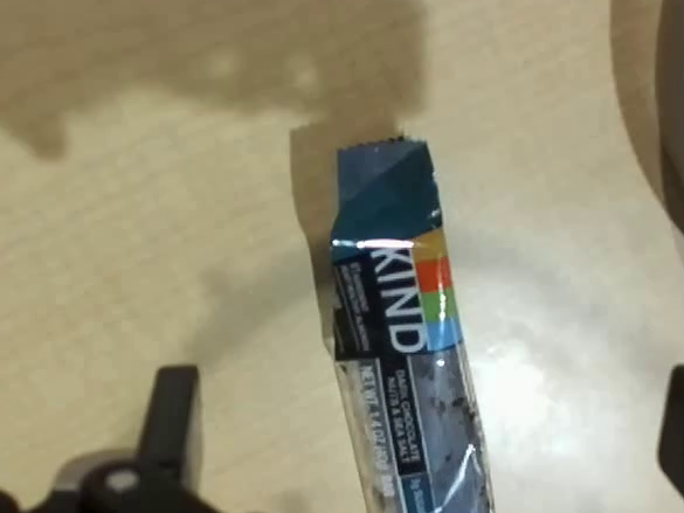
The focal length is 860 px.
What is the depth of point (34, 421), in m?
0.280
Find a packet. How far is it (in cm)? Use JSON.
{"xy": [406, 395], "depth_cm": 26.1}
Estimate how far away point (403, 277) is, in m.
0.250
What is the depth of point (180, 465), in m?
0.127
